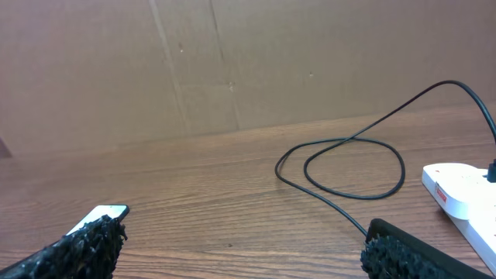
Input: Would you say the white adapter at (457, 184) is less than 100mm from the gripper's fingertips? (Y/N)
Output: N
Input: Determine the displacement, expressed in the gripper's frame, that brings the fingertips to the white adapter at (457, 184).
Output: right by 228mm; down by 86mm; forward by 154mm
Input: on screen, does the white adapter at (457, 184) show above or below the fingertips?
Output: above
